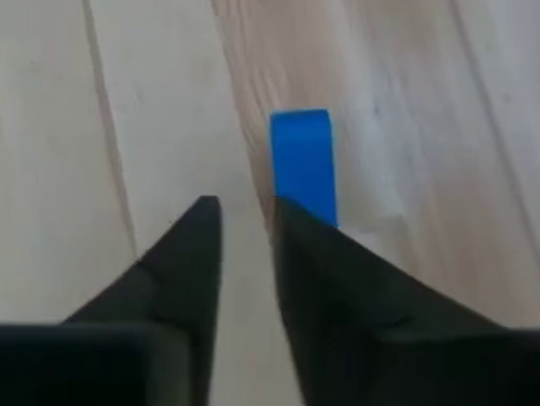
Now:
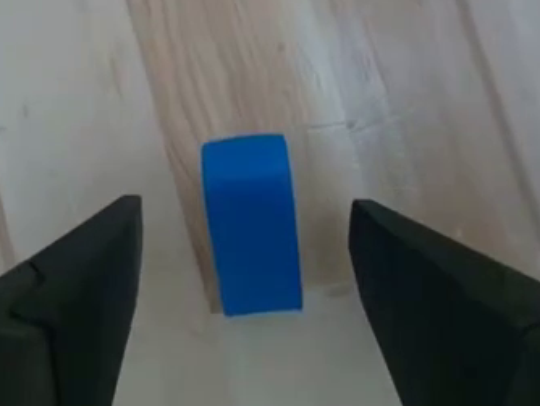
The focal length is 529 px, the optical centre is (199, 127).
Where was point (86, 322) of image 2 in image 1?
on the gripper
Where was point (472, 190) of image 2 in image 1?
[465, 163]
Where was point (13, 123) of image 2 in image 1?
[132, 104]
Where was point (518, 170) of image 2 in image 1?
[499, 150]
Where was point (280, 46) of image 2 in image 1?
[327, 55]
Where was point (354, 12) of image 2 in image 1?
[382, 33]
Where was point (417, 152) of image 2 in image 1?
[425, 134]
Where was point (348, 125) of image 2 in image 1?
[375, 111]
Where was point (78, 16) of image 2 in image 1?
[182, 30]
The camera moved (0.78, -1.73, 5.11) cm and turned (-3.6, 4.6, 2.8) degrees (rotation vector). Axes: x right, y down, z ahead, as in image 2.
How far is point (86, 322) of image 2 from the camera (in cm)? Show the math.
In image 1: it moves with the camera, so can't triangulate
Depth ≈ 7.0 cm
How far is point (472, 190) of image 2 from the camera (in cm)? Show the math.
In image 1: (465, 163)
Lens distortion: small
Without the rotation = (465, 163) rotated by (3.6, -4.6, -2.8) degrees = (414, 117)
Parallax in y = 117 - 190 = -73 px
Pixels from centre = 117 - 127 = -10 px
Depth = (focal length × move down - pixels from centre × move ahead) / parallax = (529 × (-1.73) - (-10) × 5.11) / (-73) = (-915.17 - (-51.1)) / (-73) = -864.07 / (-73) = 11.8 cm
